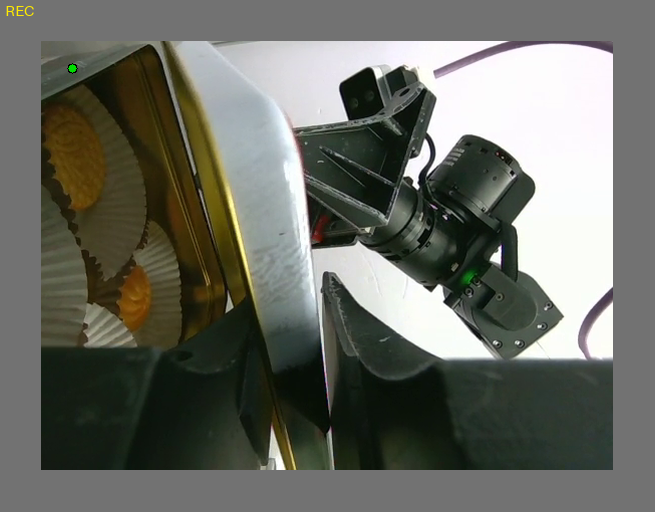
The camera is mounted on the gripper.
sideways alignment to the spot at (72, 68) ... Left: 8.0 centimetres.
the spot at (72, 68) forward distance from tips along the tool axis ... 4.8 centimetres.
